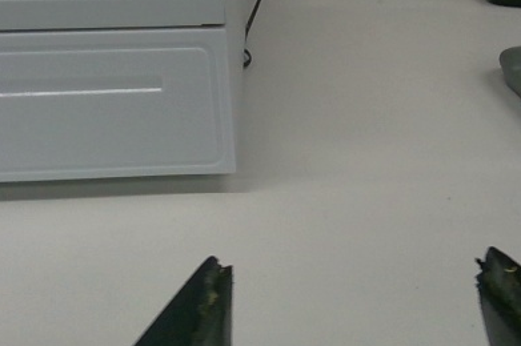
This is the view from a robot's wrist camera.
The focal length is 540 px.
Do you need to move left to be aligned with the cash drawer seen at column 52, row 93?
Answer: Yep
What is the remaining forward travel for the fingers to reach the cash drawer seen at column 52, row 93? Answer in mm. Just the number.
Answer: 162
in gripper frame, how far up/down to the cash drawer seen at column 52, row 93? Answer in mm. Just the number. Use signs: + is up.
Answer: -38
